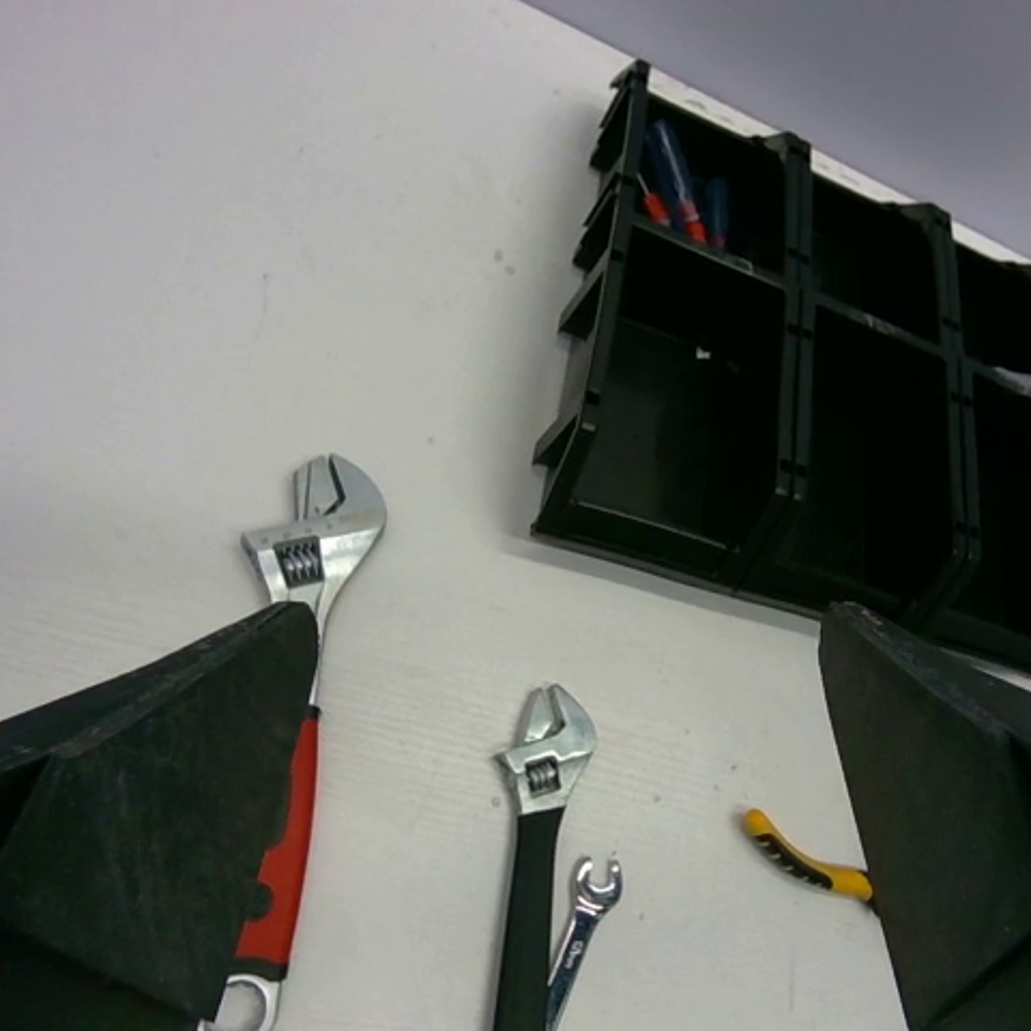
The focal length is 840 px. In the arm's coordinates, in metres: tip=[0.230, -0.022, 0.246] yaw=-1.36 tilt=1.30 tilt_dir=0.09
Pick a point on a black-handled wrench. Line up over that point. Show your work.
Black-handled wrench: pixel (553, 752)
Spot straight below the gripper: (356, 772)
Error right in the image ≈ 0.091 m
Error up in the image ≈ 0.012 m
Image right, in the arm's axes = (cos(yaw), sin(yaw)) = (cos(-1.36), sin(-1.36)) = (0.209, -0.978)
Image up, in the arm's axes = (-sin(yaw), cos(yaw)) = (0.978, 0.209)
Move = error right * image right + error up * image up = 0.091 * (0.209, -0.978) + 0.012 * (0.978, 0.209) = (0.031, -0.086) m
Target = tip + move = (0.230, -0.022) + (0.031, -0.086) = (0.261, -0.108) m
Length of the move = sqrt(0.031^2 + (-0.086)^2) = 0.091 m
Lined up to begin with (within 0.02 m)? 0.091 >= 0.02, so no
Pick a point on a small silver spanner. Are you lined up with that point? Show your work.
Small silver spanner: pixel (596, 901)
Spot straight below the gripper: (356, 772)
Error right in the image ≈ 0.116 m
Error up in the image ≈ -0.055 m
Image right, in the arm's axes = (cos(yaw), sin(yaw)) = (cos(-1.36), sin(-1.36)) = (0.209, -0.978)
Image up, in the arm's axes = (-sin(yaw), cos(yaw)) = (0.978, 0.209)
Move = error right * image right + error up * image up = 0.116 * (0.209, -0.978) + (-0.055) * (0.978, 0.209) = (-0.030, -0.125) m
Target = tip + move = (0.230, -0.022) + (-0.030, -0.125) = (0.200, -0.147) m
Length of the move = sqrt((-0.030)^2 + (-0.125)^2) = 0.129 m
Lined up (within 0.02 m)? 0.129 >= 0.02, so no
